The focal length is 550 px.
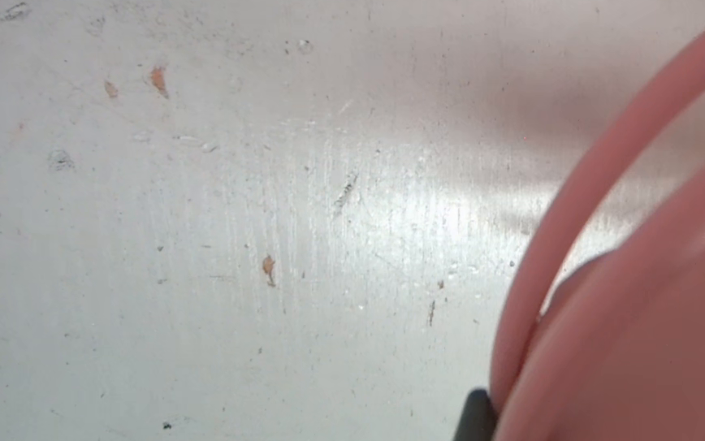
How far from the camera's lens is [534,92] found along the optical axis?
0.530ft

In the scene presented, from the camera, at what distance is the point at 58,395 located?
22.0 centimetres

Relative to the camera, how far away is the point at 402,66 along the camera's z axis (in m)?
0.16

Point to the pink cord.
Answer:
(572, 194)

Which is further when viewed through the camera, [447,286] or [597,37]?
[447,286]

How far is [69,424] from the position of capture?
226mm

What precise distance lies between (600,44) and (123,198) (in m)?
0.15

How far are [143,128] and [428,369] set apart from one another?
0.12 m

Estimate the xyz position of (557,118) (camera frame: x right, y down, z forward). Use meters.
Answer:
(0.066, -0.030, 0.165)

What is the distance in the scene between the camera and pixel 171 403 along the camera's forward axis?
22.2cm

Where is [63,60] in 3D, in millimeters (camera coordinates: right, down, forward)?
(-73, -41, 166)

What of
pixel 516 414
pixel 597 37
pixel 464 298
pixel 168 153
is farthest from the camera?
pixel 464 298

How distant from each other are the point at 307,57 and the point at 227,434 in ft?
0.44

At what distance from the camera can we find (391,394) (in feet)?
0.72

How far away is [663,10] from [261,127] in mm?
128

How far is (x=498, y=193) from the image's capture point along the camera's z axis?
17.9 cm

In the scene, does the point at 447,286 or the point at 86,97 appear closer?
the point at 86,97

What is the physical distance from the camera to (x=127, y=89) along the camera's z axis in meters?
0.17
